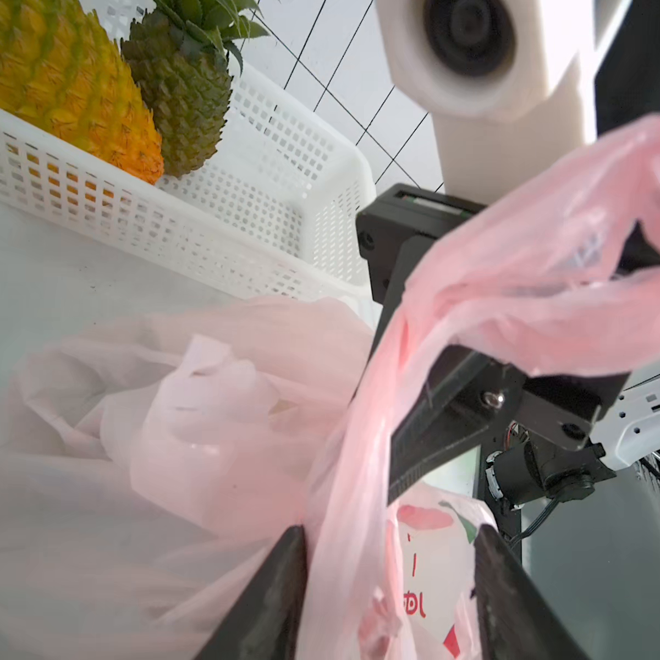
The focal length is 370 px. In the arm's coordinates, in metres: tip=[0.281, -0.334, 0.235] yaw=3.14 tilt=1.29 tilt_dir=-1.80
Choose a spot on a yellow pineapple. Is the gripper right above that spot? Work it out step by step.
Yellow pineapple: at (43, 62)
Where the gripper would land: (161, 627)
Error right in the image ≈ -0.190 m
Error up in the image ≈ 0.247 m
Image right, in the arm's axes = (cos(yaw), sin(yaw)) = (cos(3.14), sin(3.14)) = (-1.000, 0.002)
Image up, in the arm's axes = (-sin(yaw), cos(yaw)) = (-0.002, -1.000)
Move = error right * image right + error up * image up = -0.190 * (-1.000, 0.002) + 0.247 * (-0.002, -1.000) = (0.190, -0.247) m
Goal = tip + move = (0.281, -0.334) + (0.190, -0.247) = (0.471, -0.581) m
Distance to move = sqrt(0.190^2 + (-0.247)^2) = 0.312 m
Lined up (within 0.02 m)? 0.312 >= 0.02, so no
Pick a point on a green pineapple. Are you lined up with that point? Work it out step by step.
Green pineapple: at (179, 47)
Where the gripper would land: (161, 627)
Error right in the image ≈ -0.146 m (as if seen from straight overhead; perspective puts the point's pixel right of the landing spot)
Error up in the image ≈ 0.342 m
Image right, in the arm's axes = (cos(yaw), sin(yaw)) = (cos(3.14), sin(3.14)) = (-1.000, 0.002)
Image up, in the arm's axes = (-sin(yaw), cos(yaw)) = (-0.002, -1.000)
Move = error right * image right + error up * image up = -0.146 * (-1.000, 0.002) + 0.342 * (-0.002, -1.000) = (0.145, -0.342) m
Goal = tip + move = (0.281, -0.334) + (0.145, -0.342) = (0.426, -0.676) m
Distance to move = sqrt(0.145^2 + (-0.342)^2) = 0.371 m
Lined up (within 0.02 m)? 0.371 >= 0.02, so no
